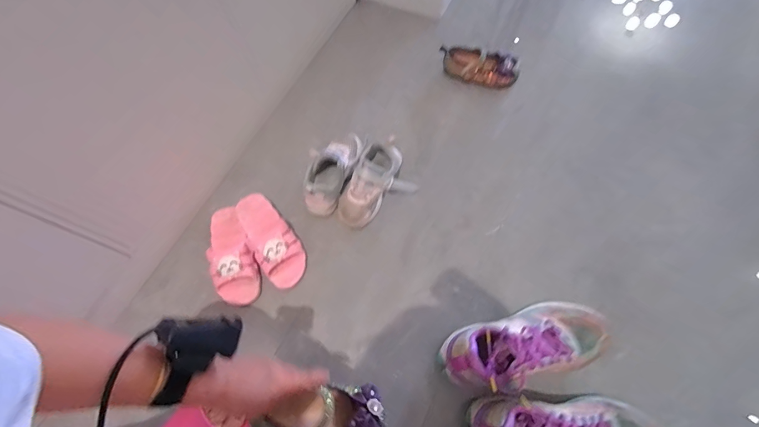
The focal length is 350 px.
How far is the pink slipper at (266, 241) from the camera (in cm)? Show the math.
Opposite edges: (249, 194), (296, 284)
True size parallel to the image plane ~ 19.6 cm
Apparent size = sqrt((296 - 249)**2 + (284 - 194)**2) = 102 px
Distance = focal length * true size / apparent size = 350 * 19.6 / 102 = 67.3 cm
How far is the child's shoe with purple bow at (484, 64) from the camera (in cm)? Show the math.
Opposite edges: (442, 60), (519, 75)
True size parallel to the image plane ~ 18.5 cm
Apparent size = sqrt((519 - 442)**2 + (75 - 60)**2) = 78 px
Distance = focal length * true size / apparent size = 350 * 18.5 / 78 = 83.0 cm
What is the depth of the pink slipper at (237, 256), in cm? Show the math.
Opposite edges: (213, 213), (249, 304)
True size parallel to the image plane ~ 18.7 cm
Apparent size = sqrt((249 - 213)**2 + (304 - 213)**2) = 98 px
Distance = focal length * true size / apparent size = 350 * 18.7 / 98 = 66.8 cm
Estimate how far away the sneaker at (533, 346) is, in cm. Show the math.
Opposite edges: (444, 371), (605, 319)
True size parallel to the image plane ~ 26.5 cm
Apparent size = sqrt((605 - 444)**2 + (371 - 319)**2) = 169 px
Distance = focal length * true size / apparent size = 350 * 26.5 / 169 = 54.9 cm
